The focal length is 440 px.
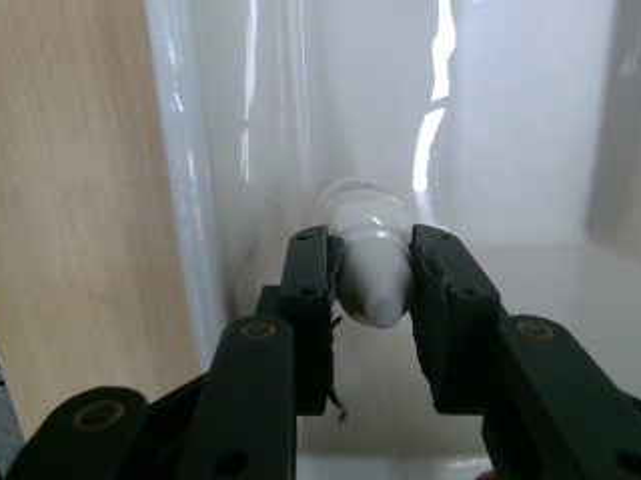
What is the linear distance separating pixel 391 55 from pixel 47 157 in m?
0.159

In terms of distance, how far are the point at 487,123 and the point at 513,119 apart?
0.011 metres

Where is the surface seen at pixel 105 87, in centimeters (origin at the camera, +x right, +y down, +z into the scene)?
(-9.2, -6.6, 18.9)

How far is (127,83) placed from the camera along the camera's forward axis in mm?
189

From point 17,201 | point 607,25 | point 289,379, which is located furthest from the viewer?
point 17,201

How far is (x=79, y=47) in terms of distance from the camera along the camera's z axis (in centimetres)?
18.5

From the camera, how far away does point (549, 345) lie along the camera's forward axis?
2.64 inches

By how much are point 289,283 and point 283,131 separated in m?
0.123

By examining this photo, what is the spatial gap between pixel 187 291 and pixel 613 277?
8.25 inches

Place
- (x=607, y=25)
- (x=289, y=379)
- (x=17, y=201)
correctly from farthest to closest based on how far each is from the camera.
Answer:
1. (x=17, y=201)
2. (x=607, y=25)
3. (x=289, y=379)

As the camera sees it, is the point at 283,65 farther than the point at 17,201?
No

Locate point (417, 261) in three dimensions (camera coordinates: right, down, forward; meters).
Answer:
(0.021, 0.005, 0.095)

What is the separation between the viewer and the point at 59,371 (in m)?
0.231

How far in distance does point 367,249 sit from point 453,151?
11.3 cm

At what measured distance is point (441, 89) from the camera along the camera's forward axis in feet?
0.604

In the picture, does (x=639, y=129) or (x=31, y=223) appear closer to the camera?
(x=639, y=129)

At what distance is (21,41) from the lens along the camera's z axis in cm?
18.5

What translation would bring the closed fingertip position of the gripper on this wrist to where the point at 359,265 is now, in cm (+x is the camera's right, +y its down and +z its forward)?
(-0.4, -0.1, -1.7)

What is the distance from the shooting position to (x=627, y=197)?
0.641 ft

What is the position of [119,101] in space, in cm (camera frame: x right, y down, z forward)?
(-8.7, -6.0, 19.1)

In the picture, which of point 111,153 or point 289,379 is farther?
point 111,153

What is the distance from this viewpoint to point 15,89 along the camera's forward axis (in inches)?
7.50

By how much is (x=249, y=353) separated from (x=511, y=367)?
1.58 inches

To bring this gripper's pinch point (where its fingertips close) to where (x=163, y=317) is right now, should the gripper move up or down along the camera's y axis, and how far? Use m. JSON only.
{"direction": "down", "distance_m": 0.032}

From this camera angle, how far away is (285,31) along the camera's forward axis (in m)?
0.179

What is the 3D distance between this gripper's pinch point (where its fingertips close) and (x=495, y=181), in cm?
11.2

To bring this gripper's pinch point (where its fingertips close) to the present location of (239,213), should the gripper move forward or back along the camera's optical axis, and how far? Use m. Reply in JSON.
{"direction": "forward", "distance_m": 0.091}
